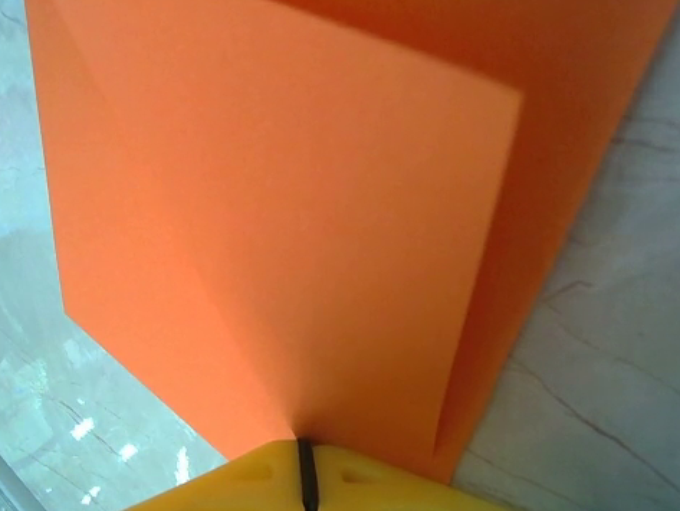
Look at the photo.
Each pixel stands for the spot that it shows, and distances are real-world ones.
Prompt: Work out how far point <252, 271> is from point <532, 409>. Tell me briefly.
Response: Just about 4.2 centimeters.

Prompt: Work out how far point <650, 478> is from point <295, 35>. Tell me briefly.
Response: Just about 6.0 centimeters.

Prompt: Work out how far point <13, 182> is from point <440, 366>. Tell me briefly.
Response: Just about 10.7 centimeters.

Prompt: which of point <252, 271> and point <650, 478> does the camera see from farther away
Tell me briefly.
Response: I think point <252, 271>.

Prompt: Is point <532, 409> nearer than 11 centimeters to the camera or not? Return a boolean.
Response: True

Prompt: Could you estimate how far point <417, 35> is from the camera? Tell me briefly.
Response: Depth: 5.5 centimeters.

